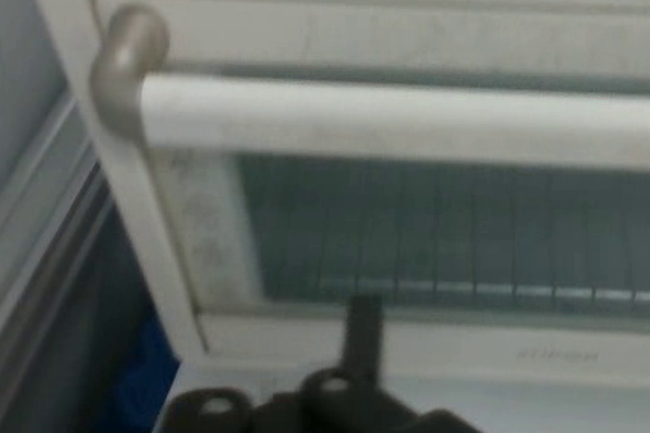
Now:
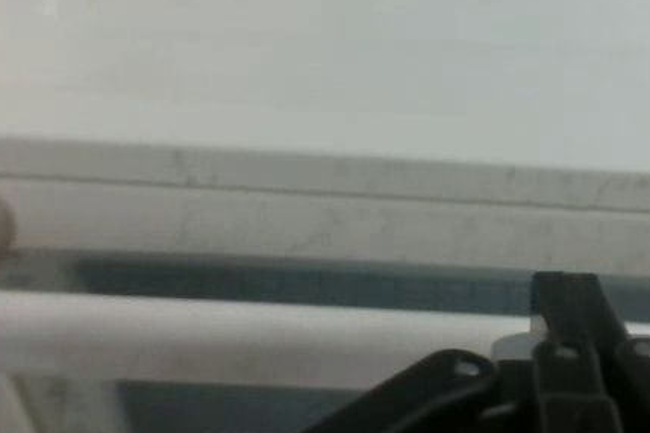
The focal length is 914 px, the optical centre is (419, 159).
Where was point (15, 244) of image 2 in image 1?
[170, 56]
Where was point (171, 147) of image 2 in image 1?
out of view
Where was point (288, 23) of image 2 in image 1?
out of view
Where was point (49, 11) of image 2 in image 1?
out of view
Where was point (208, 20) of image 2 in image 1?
out of view
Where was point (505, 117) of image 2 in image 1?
out of view
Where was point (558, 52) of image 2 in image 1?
out of view
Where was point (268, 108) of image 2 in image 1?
out of view
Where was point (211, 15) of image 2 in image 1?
out of view
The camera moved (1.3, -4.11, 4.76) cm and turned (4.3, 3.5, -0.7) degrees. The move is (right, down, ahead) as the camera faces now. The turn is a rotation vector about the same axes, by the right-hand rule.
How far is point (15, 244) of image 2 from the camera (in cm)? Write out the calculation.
Same point in image 1: (170, 56)
Lens distortion: small
With the camera's turn undone = (170, 56) rotated by (-4.3, -3.5, 0.7) degrees = (111, 120)
Disparity in y = 120 − 244 = -124 px
Pixels from centre = 120 − 159 = -39 px
Depth = (focal length × move down − pixels from centre × move ahead) ÷ disparity = (914 × (-4.11) − (-39) × 4.76) ÷ (-124) = (-3756.54 − (-185.64)) ÷ (-124) = -3570.9 ÷ (-124) = 28.8 cm
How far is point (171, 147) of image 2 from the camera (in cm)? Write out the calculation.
Same point in image 1: out of view, so can't triangulate
Estimated depth ≈ 26.1 cm
